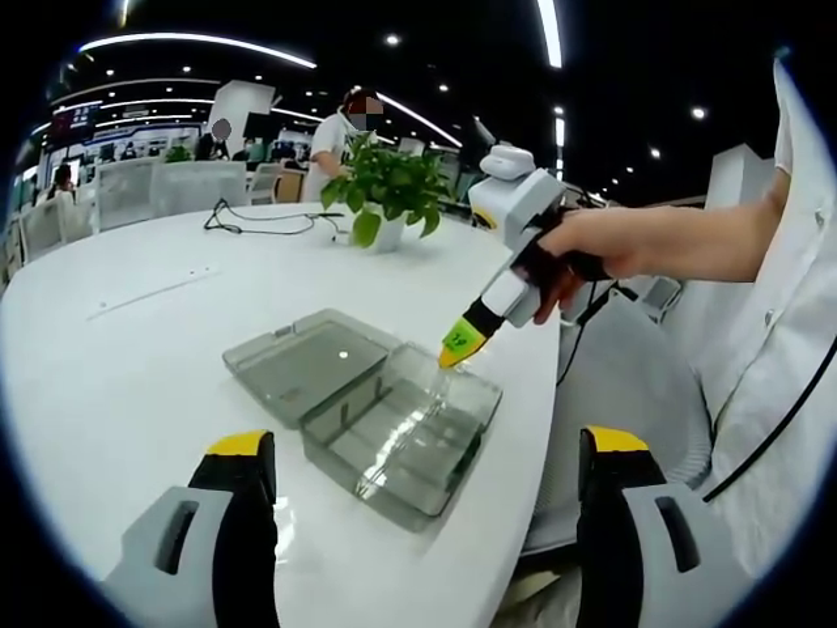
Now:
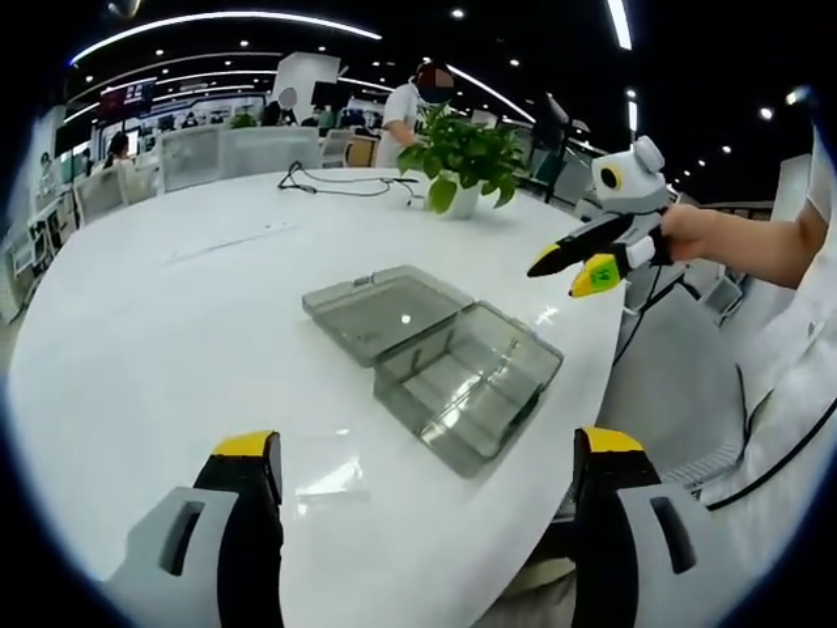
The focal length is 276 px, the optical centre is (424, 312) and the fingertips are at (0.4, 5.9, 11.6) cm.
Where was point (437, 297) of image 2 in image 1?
[363, 342]
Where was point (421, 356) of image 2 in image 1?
[350, 410]
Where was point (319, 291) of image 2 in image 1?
[240, 346]
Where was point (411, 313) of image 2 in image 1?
[337, 362]
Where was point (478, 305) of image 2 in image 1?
[405, 347]
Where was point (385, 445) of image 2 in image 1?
[322, 508]
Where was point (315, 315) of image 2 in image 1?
[237, 374]
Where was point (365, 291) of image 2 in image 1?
[287, 341]
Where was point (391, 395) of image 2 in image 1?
[322, 456]
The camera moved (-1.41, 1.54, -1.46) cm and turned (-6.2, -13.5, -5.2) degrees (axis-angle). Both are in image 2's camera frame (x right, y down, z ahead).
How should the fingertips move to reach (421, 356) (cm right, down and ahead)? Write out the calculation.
Match in image 1: (350, 410)
Lens distortion: too large to triangulate
Depth by eye ≈ 25.7 cm
Right of the camera = (x − centre x) × depth ÷ focal length = (421 − 424) × 25.7 ÷ 276 = -0.3 cm
Down from the camera = (y − centre y) × depth ÷ focal length = (356 − 312) × 25.7 ÷ 276 = 4.1 cm
Offset = (right, down, depth) − fingertips = (-0.3, 4.1, 25.7) − (0.4, 5.9, 11.6) = (-0.7, -1.8, 14.1) cm
Would the fingertips close on that exact spot? no
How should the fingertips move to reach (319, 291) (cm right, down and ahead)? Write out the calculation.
Match in image 1: (240, 346)
Lens distortion: too large to triangulate
Depth by eye ≈ 27.8 cm
Right of the camera ≈ -11.1 cm
Down from the camera ≈ -2.3 cm
Offset = (right, down, depth) − fingertips = (-11.1, -2.3, 27.8) − (0.4, 5.9, 11.6) = (-11.5, -8.2, 16.2) cm
Would the fingertips close on that exact spot? no
